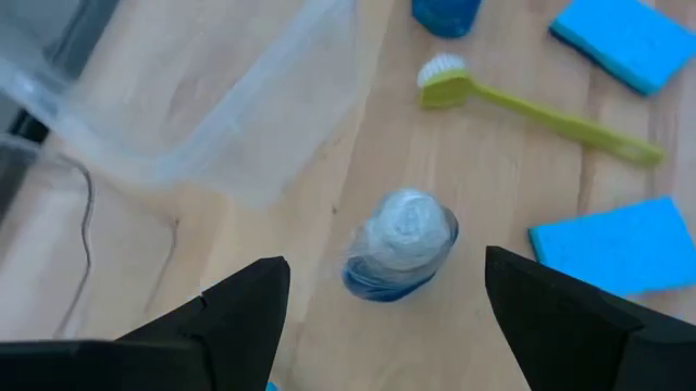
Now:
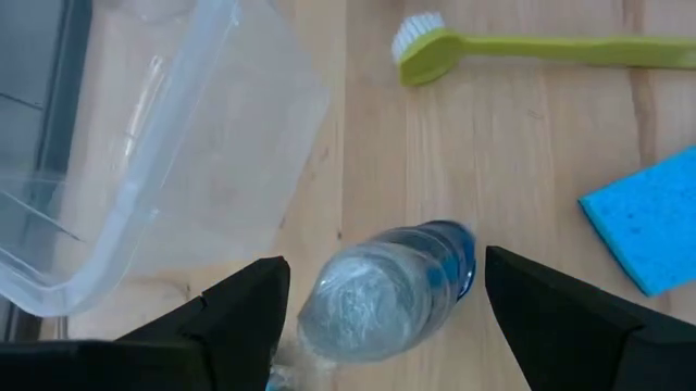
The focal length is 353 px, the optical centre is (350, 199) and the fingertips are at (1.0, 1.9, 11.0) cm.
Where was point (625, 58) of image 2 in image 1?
[585, 137]
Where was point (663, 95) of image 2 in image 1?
[601, 171]
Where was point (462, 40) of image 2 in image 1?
[474, 85]
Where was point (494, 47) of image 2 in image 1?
[496, 98]
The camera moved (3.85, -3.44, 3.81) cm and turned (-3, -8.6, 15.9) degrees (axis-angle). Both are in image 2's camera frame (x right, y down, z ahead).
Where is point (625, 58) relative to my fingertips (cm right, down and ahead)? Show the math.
Same point in image 1: (585, 137)
Lens distortion: small
With the camera's turn undone = (585, 137) rotated by (3, 8.6, -15.9) degrees = (641, 30)
Parallax in y = 30 - 58 = -28 px
Pixels from centre = 30 - 199 = -169 px
Depth = (focal length * move down - pixels from centre * move ahead) / parallax = (353 * (-3.44) - (-169) * 3.81) / (-28) = (-1214.32 - (-643.89)) / (-28) = -570.43 / (-28) = 20.4 cm
Right of the camera ≈ 16.2 cm
Down from the camera ≈ -8.3 cm
From the fingertips = (right, down, depth) - fingertips = (16.2, -8.3, 20.4) - (1.0, 1.9, 11.0) = (15.2, -10.2, 9.4) cm
If I closed now, would that point be between the fingertips? no
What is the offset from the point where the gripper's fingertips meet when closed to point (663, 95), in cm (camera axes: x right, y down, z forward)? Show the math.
Same point in image 1: (601, 171)
Lens distortion: small
With the camera's turn undone = (601, 171) rotated by (3, 8.6, -15.9) degrees = (670, 62)
Parallax in y = 62 - 95 = -33 px
Pixels from centre = 62 - 199 = -137 px
Depth = (focal length * move down - pixels from centre * move ahead) / parallax = (353 * (-3.44) - (-137) * 3.81) / (-33) = (-1214.32 - (-521.97)) / (-33) = -692.35 / (-33) = 21.0 cm
Right of the camera ≈ 18.9 cm
Down from the camera ≈ -6.3 cm
From the fingertips = (right, down, depth) - fingertips = (18.9, -6.3, 21.0) - (1.0, 1.9, 11.0) = (17.9, -8.2, 10.0) cm
If I closed now, would that point be between the fingertips? no
